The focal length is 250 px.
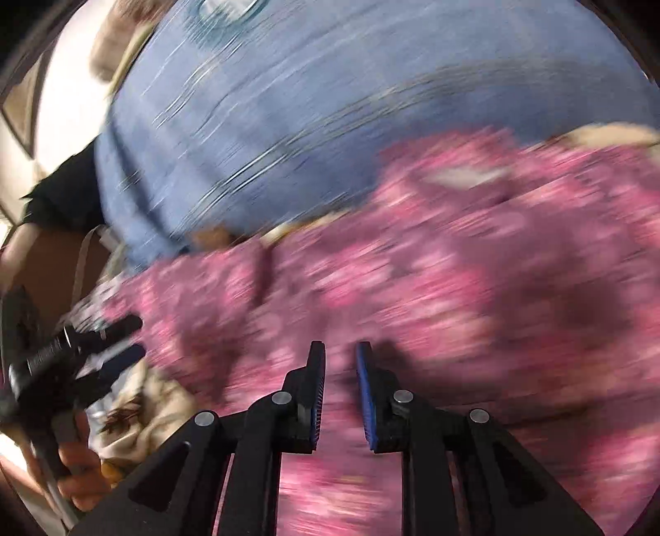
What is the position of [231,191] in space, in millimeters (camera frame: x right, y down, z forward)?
(-126, -110, 282)

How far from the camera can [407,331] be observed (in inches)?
5.19

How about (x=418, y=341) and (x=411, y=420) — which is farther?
(x=418, y=341)

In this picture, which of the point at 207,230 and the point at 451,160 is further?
the point at 207,230

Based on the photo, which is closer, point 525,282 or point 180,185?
point 525,282

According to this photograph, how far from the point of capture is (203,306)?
0.785 feet

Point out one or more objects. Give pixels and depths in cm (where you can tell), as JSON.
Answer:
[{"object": "beige cloth", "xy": [144, 412]}, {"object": "pink garment", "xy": [454, 289], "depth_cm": 12.3}]

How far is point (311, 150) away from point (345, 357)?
0.195 m

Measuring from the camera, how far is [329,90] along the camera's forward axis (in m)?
0.184

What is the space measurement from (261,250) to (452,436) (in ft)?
0.759

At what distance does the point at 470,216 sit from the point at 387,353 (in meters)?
0.097

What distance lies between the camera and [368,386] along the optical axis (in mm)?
87

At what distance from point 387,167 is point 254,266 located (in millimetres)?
156

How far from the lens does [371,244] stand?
0.182 m

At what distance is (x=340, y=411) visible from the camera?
0.136 metres

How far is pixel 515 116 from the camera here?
0.480 feet

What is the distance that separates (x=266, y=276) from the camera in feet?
0.775

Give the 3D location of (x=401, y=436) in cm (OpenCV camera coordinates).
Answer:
(2.1, 4.8, 6.6)
